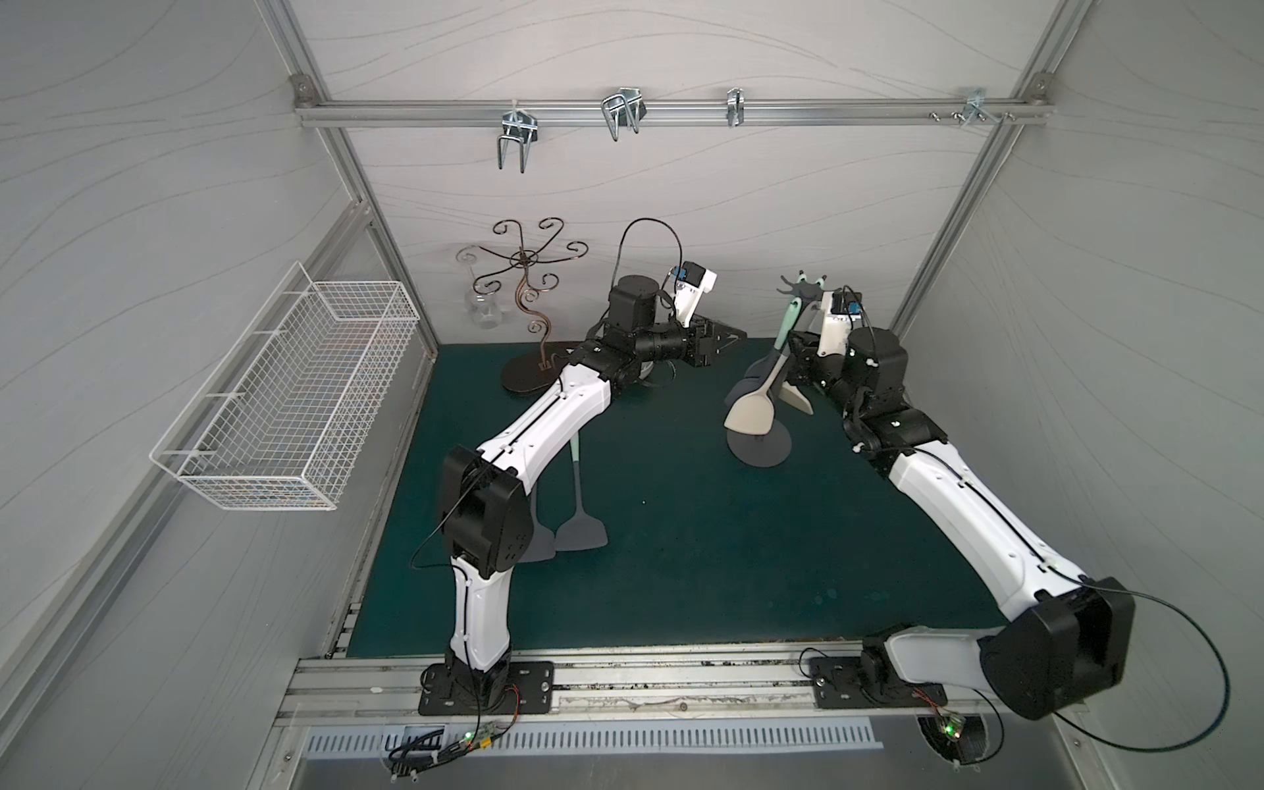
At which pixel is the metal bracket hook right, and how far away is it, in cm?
(975, 100), 78.0 cm
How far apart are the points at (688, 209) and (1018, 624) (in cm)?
83.8
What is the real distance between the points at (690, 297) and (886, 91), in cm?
52.9
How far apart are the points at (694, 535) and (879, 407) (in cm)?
45.8
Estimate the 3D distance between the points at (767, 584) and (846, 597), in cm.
13.5
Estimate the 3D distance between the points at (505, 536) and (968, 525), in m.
0.465
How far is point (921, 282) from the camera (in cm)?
110.5
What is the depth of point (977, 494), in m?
0.493
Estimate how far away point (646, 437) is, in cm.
104.9
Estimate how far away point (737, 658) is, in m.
0.786
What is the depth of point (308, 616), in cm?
79.4
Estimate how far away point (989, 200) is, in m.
0.936
